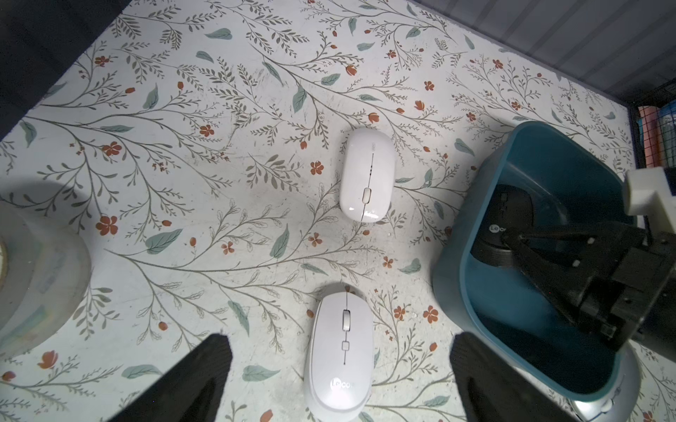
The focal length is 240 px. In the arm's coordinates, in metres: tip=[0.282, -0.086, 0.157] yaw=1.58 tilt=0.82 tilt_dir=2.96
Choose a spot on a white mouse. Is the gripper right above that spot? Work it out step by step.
White mouse: at (339, 362)
Spot straight below the gripper: (308, 317)
Error right in the picture: about 0.026 m
Error up in the picture: about -0.033 m
Picture right, in the arm's axes = (cos(yaw), sin(yaw)) = (cos(1.58), sin(1.58)) = (-0.009, 1.000)
Picture up, in the arm's axes = (-sin(yaw), cos(yaw)) = (-1.000, -0.009)
Move = error right * picture right + error up * picture up = 0.026 * (-0.009, 1.000) + (-0.033) * (-1.000, -0.009) = (0.033, 0.026) m
Target = tip + move = (0.282, -0.086) + (0.033, 0.026) = (0.315, -0.060) m
Length of the move = sqrt(0.033^2 + 0.026^2) = 0.042 m
Lined up (within 0.02 m)? 0.042 >= 0.02, so no
